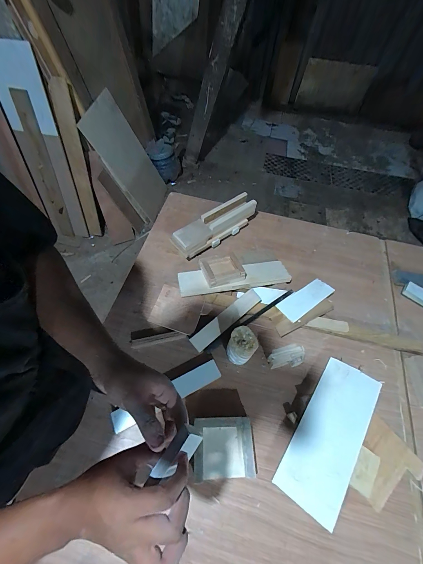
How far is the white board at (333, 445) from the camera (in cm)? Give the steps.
Edges: (363, 372), (300, 508)
True span ~ 32.2 cm
Apparent span = sqrt((363 - 300)**2 + (508 - 372)**2) = 150 px
Focal length ~ 250 px
Distance = focal length * true span / apparent span = 250 * 32.2 / 150 = 53.7 cm
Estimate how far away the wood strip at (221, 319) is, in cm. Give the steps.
Edges: (193, 346), (257, 294)
True span ~ 22.0 cm
Apparent span = sqrt((257 - 193)**2 + (346 - 294)**2) = 82 px
Distance = focal length * true span / apparent span = 250 * 22.0 / 82 = 67.1 cm
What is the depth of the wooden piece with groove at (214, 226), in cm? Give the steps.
Edges: (178, 250), (256, 201)
True span ~ 29.8 cm
Apparent span = sqrt((256 - 178)**2 + (250 - 201)**2) = 92 px
Distance = focal length * true span / apparent span = 250 * 29.8 / 92 = 81.0 cm
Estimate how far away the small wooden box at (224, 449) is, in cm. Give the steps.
Edges: (223, 417), (223, 478)
True span ~ 12.9 cm
Apparent span = 478 - 417 = 61 px
Distance = focal length * true span / apparent span = 250 * 12.9 / 61 = 52.9 cm
